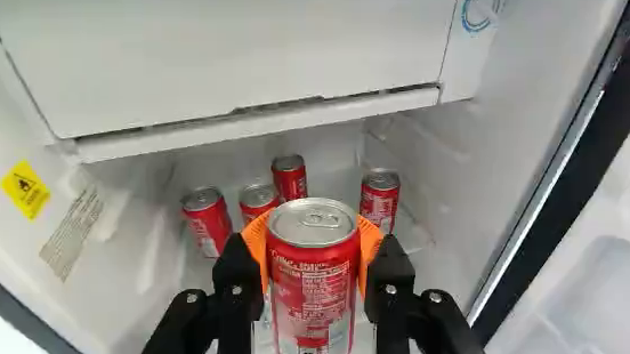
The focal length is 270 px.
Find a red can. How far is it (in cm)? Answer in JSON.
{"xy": [312, 239], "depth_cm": 14.6}
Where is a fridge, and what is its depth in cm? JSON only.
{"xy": [147, 46], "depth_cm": 18.2}
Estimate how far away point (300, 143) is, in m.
0.57
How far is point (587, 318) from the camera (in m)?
0.20
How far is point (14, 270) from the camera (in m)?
0.15
